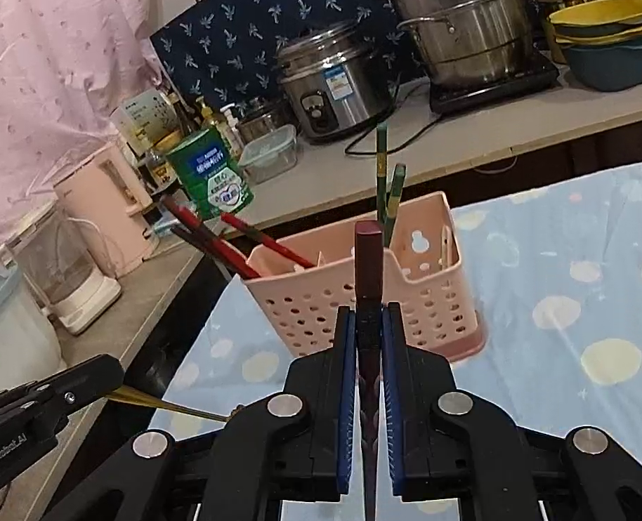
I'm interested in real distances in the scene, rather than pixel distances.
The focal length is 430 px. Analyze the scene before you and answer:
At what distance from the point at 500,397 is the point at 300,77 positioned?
0.843 meters

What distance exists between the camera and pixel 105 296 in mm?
745

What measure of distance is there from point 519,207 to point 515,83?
1.233 ft

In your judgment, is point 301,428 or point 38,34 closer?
point 301,428

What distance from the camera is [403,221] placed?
0.383 metres

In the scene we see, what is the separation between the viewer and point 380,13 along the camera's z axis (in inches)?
41.60

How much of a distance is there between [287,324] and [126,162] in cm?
58.7

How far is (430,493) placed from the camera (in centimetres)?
6.9

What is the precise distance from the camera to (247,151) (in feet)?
3.471

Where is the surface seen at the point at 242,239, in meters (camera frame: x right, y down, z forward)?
(-0.157, -0.041, 0.863)

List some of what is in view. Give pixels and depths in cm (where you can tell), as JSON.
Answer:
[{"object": "dark red chopstick", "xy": [369, 260], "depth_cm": 10.6}, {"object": "pink perforated caddy", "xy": [423, 302], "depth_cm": 35.9}, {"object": "thin gold utensil handle", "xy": [171, 404]}]

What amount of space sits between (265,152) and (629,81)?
0.787m

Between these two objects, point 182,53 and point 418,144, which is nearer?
point 418,144

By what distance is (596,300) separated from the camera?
35.4 cm

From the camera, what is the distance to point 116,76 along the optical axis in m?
1.138

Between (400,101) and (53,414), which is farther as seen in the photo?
(400,101)

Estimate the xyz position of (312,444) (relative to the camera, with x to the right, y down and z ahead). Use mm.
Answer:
(-2, 34, 76)

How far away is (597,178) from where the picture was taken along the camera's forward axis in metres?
0.497
